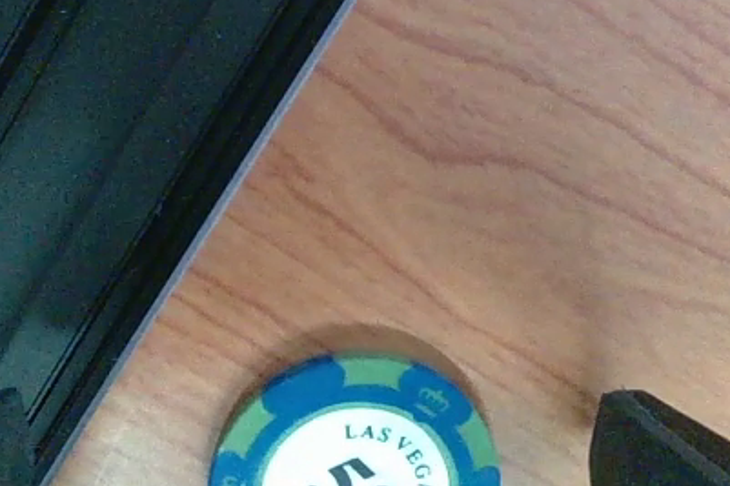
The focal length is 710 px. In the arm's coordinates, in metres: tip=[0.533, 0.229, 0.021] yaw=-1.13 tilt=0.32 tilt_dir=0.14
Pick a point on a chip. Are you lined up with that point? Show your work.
Chip: at (355, 474)
Going straight down, the gripper lands at: (311, 432)
Gap right in the image ~ 0.006 m
Gap up in the image ~ -0.006 m
Image right, in the arm's axes = (cos(yaw), sin(yaw)) = (cos(-1.13), sin(-1.13)) = (0.427, -0.904)
Image up, in the arm's axes = (-sin(yaw), cos(yaw)) = (0.904, 0.427)
Move = gap right * image right + gap up * image up = 0.006 * (0.427, -0.904) + (-0.006) * (0.904, 0.427) = (-0.003, -0.008) m
Target = tip + move = (0.533, 0.229) + (-0.003, -0.008) = (0.530, 0.221) m
Distance to move = sqrt((-0.003)**2 + (-0.008)**2) = 0.009 m
Lined up (within 0.02 m)? 0.009 < 0.02, so yes
